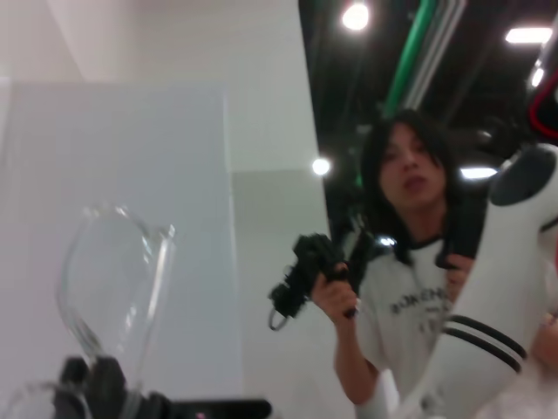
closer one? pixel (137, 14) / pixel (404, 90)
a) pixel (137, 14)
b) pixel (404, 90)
a
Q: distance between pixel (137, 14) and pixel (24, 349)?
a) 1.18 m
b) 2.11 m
b
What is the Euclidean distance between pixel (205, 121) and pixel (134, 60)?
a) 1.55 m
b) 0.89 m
a
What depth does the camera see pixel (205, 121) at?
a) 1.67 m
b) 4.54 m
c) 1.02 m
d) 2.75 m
c
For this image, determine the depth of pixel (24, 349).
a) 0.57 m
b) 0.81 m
b
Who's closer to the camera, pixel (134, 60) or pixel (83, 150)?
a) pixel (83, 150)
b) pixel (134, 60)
a
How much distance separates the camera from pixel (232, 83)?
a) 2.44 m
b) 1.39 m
a
